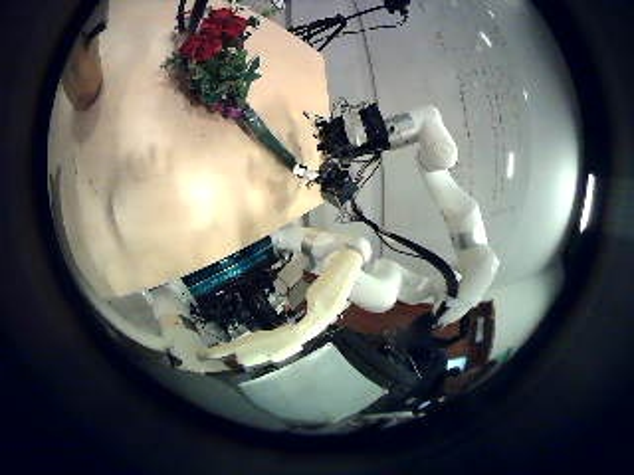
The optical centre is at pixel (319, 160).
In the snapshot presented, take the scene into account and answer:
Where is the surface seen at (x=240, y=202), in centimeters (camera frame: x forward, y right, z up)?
(35.7, -20.5, -11.1)

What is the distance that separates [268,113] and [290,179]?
231 mm

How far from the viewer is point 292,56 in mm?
529

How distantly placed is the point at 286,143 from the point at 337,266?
15.54 inches

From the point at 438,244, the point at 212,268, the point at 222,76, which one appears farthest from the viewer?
the point at 438,244

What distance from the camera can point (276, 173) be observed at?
465 mm

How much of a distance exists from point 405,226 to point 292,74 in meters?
1.268

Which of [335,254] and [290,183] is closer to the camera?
[335,254]

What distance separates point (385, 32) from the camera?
2.972 feet

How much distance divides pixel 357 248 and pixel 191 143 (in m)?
0.466

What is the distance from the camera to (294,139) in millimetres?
539

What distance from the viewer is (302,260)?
150.6 centimetres

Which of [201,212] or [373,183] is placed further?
[373,183]

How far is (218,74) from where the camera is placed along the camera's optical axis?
210 millimetres

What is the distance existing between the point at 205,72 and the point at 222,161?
0.208 m

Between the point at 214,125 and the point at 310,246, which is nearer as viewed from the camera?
the point at 214,125

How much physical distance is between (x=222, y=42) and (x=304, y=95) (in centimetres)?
42.7

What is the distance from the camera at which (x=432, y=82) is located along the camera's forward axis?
31.82 inches

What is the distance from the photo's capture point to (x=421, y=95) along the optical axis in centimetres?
87.4

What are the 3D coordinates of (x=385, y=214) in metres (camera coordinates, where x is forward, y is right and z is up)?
(1.113, 0.535, -0.438)

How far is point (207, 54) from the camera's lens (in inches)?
6.41

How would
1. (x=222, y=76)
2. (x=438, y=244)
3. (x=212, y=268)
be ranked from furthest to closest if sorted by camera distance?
(x=438, y=244)
(x=212, y=268)
(x=222, y=76)

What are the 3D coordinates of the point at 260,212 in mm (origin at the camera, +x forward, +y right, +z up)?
(406, -171, -152)
